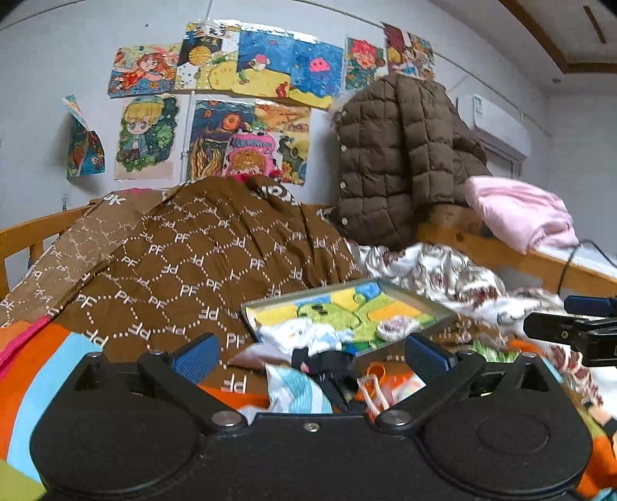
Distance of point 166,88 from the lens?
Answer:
It's about 90.3 centimetres away.
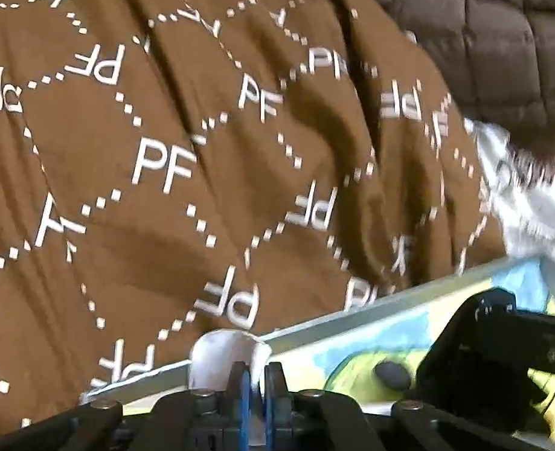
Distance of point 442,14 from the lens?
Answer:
It's about 52.4 centimetres away.
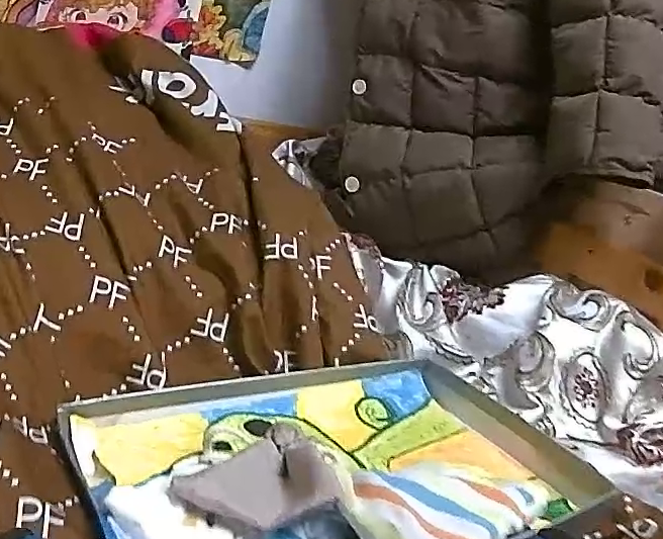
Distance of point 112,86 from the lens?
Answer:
It's about 80.3 centimetres away.
